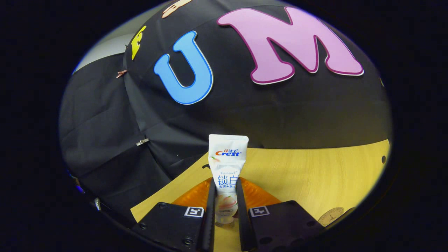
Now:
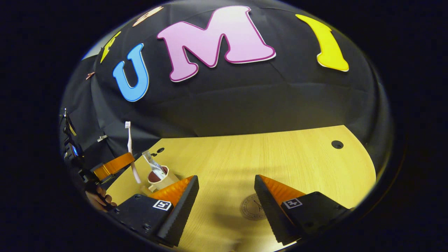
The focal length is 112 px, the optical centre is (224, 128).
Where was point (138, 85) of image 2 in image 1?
[196, 85]
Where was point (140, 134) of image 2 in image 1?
[190, 140]
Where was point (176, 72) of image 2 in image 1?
[261, 71]
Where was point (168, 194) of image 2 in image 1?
on the gripper
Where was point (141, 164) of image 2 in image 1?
[194, 179]
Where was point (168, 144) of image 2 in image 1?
hidden
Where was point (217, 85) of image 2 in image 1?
[314, 97]
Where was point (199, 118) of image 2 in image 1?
[279, 132]
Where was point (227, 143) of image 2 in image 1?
[305, 162]
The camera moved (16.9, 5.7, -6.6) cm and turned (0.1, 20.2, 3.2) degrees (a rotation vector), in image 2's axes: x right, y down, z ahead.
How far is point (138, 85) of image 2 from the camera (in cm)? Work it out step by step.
Same point in image 1: (196, 85)
Lens distortion: too large to triangulate
Estimated depth ≈ 38.3 cm
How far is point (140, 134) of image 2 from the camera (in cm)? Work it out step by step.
Same point in image 1: (190, 140)
Lens distortion: too large to triangulate
Estimated depth ≈ 63.6 cm
